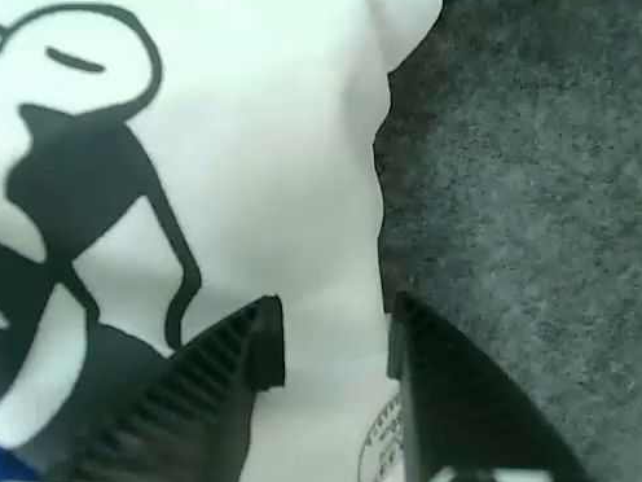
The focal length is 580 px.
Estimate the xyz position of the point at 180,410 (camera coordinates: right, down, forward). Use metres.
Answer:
(-0.023, 0.027, 0.097)

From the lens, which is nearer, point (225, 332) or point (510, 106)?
point (225, 332)

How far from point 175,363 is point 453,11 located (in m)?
0.142

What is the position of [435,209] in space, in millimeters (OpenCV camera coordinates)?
(41, -11, 209)

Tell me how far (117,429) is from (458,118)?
0.491ft

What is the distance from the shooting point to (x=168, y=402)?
0.098m

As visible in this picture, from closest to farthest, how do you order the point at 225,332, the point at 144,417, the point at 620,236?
the point at 144,417
the point at 225,332
the point at 620,236

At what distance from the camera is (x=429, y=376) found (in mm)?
105

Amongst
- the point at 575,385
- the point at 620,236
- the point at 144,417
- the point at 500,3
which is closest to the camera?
the point at 144,417

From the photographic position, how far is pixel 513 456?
0.086 meters

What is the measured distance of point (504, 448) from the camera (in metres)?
0.088

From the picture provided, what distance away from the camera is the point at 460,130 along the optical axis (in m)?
0.199

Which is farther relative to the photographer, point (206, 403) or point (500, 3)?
point (500, 3)

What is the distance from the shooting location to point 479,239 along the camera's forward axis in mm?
213

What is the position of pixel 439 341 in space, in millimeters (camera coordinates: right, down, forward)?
(23, 20, 116)

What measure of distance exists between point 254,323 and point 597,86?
0.147 meters

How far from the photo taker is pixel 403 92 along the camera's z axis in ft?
0.638

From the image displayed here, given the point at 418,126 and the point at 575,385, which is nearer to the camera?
the point at 418,126

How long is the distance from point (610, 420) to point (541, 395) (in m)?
0.032

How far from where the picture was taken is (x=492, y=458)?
86 mm

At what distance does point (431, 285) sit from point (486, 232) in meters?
0.028

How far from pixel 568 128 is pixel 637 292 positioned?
70 millimetres

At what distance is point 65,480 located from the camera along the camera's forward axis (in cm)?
8.1
